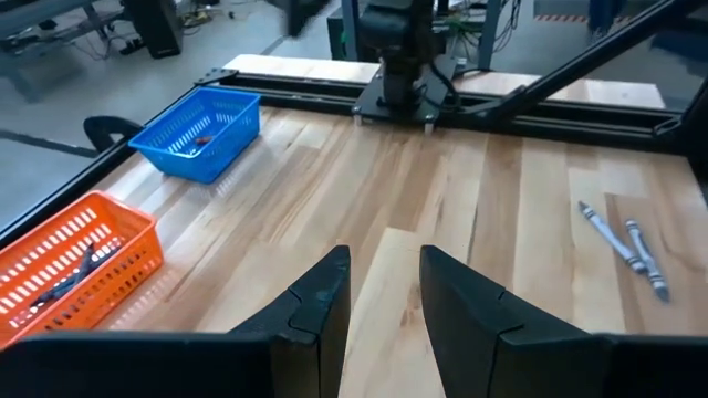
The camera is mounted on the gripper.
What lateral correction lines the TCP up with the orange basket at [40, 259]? Left by 33.0 centimetres.
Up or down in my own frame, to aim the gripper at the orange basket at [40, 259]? Down.
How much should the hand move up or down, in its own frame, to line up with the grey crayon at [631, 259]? Down by 10.9 centimetres.
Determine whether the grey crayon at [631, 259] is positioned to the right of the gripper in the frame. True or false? True.
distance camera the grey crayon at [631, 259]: Approx. 33.2 centimetres.
